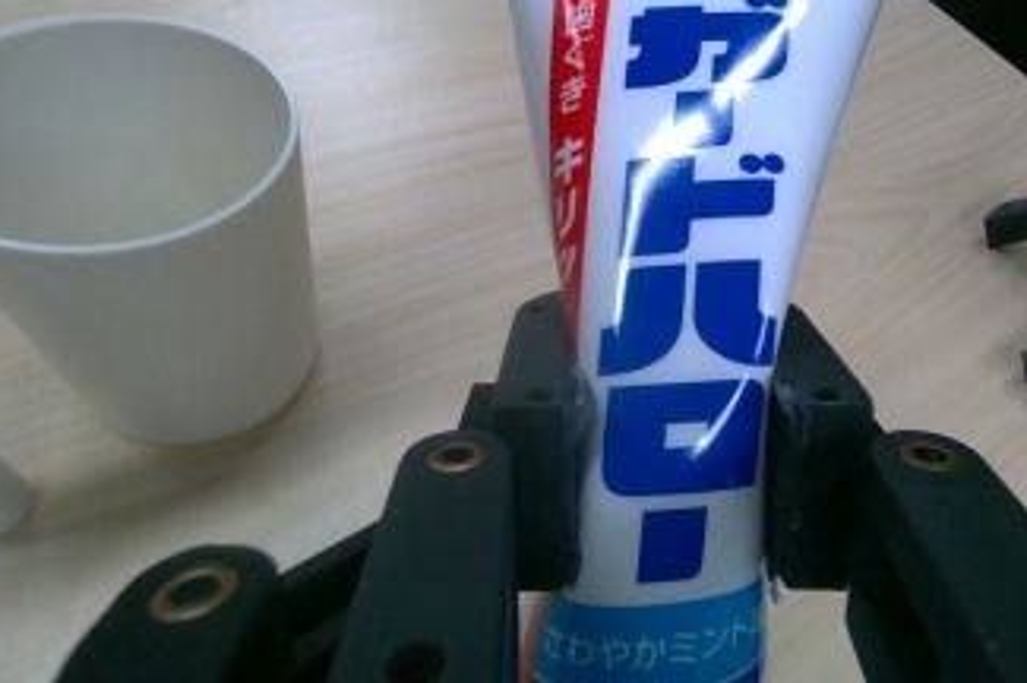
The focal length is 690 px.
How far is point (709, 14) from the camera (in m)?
0.080
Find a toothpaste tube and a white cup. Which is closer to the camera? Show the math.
Toothpaste tube: at (693, 26), depth ≈ 8.0 cm
White cup: at (112, 172), depth ≈ 18.9 cm
Compare the depths: 8.0 < 18.9
Answer: toothpaste tube
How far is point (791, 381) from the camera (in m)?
0.082
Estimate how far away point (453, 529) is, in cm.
6.1
